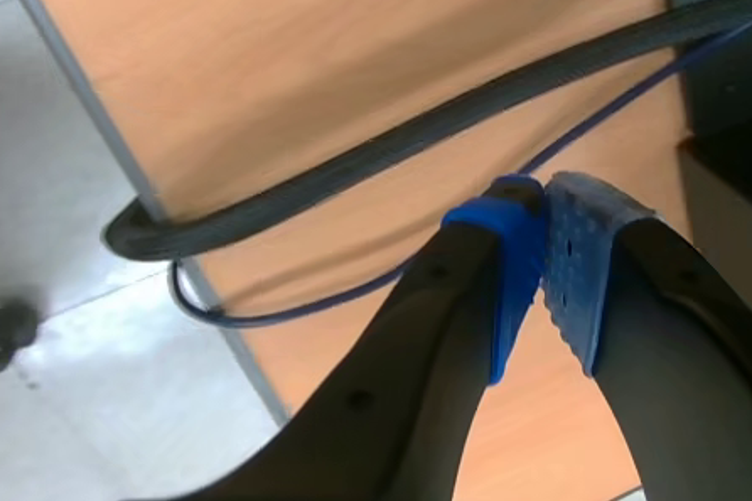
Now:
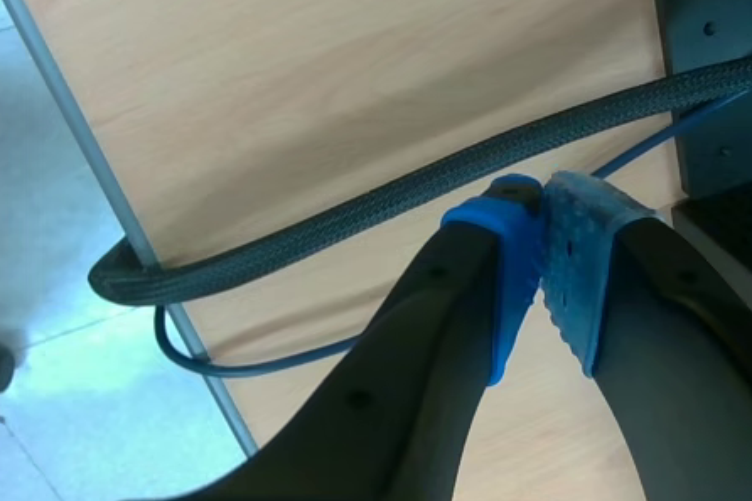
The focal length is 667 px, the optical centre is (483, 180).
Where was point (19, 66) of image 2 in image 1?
[23, 38]
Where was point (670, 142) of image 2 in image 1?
[673, 79]
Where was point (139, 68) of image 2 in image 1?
[137, 24]
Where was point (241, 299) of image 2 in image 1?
[253, 251]
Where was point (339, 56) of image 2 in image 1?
[336, 4]
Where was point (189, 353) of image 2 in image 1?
[204, 306]
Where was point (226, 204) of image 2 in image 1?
[233, 158]
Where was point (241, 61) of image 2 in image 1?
[239, 13]
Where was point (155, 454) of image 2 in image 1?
[183, 413]
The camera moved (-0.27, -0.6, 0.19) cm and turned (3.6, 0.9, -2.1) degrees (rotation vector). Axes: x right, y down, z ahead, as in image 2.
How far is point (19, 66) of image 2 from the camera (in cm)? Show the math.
Match in image 1: (23, 38)
Lens distortion: small
Corrected for the turn = (23, 38) rotated by (-3.6, -0.9, 2.1) degrees = (18, 63)
Shift in y = 63 − 66 = -3 px, too small to triangulate
Estimated depth ≈ 96.4 cm
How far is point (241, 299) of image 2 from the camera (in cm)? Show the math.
Match in image 1: (253, 251)
Lens distortion: small
Corrected for the turn = (253, 251) rotated by (-3.6, -0.9, 2.1) degrees = (236, 285)
Shift in y = 285 − 299 = -14 px
Pixels from centre = 285 − 180 = 105 px
Depth = (focal length × move down − pixels from centre × move ahead) / shift = (667 × (-0.6) − 105 × 0.19) / (-14) = (-400.2 − 19.95) / (-14) = -420.15 / (-14) = 30.0 cm
